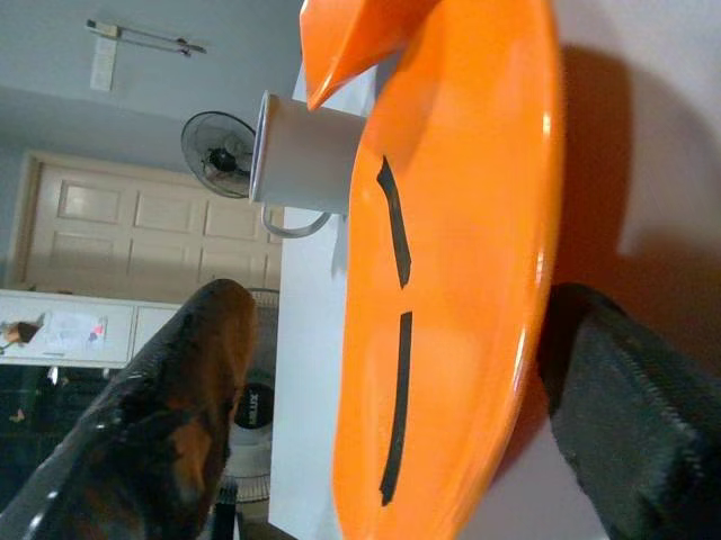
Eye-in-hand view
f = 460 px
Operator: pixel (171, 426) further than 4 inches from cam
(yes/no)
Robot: No
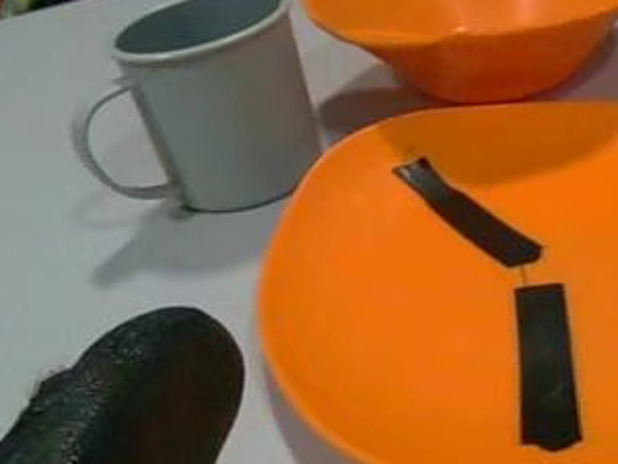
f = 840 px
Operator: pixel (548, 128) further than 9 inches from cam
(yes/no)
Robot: Yes
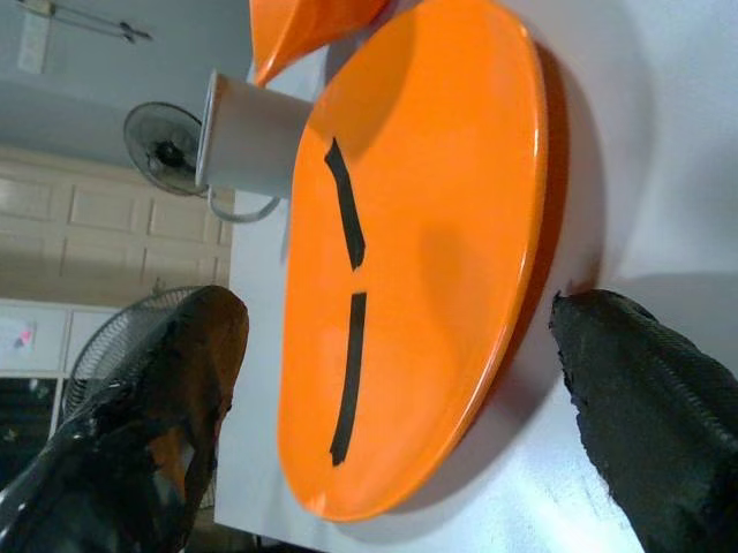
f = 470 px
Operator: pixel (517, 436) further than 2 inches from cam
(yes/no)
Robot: Yes
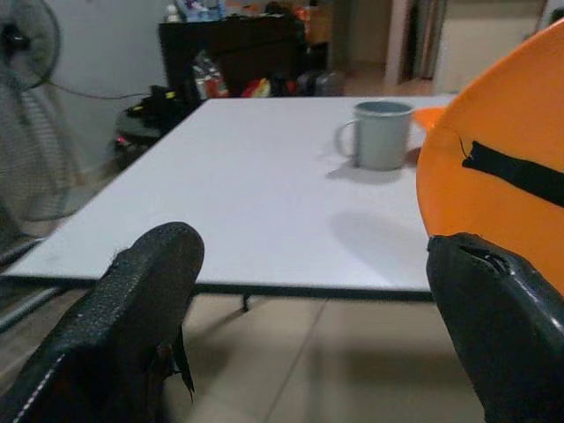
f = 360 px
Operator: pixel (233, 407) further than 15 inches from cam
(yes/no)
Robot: Yes
